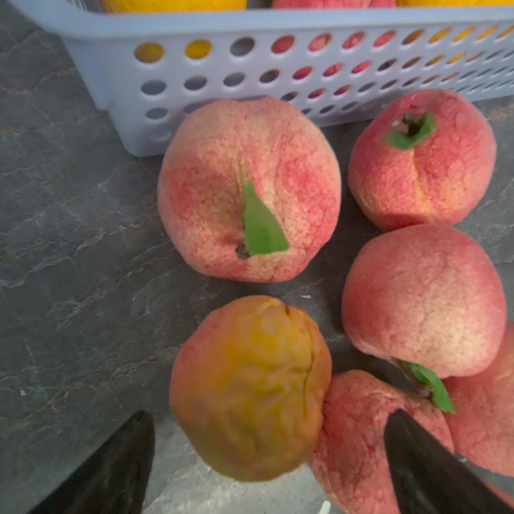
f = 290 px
You point straight at the pink neighbour at 353,445 after moving 33mm to the right and 24mm down.
To bring the fingertips to the orange peach at 251,387, the gripper must move 5mm to the left, 16mm up and 1mm back.
The axial distance from the jaws to the pink neighbour at 353,445 is 8mm.
